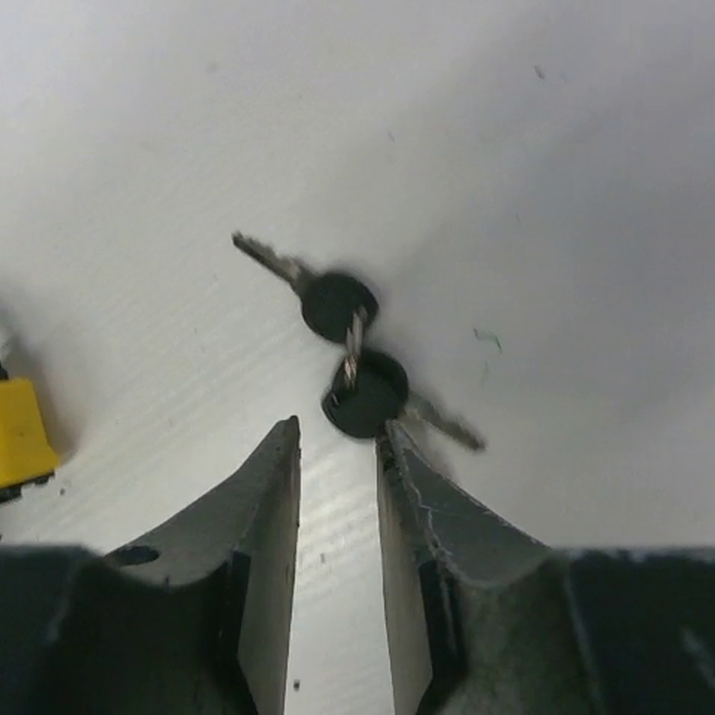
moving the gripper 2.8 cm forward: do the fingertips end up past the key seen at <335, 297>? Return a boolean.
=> False
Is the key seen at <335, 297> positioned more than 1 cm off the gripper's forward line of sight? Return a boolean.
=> True
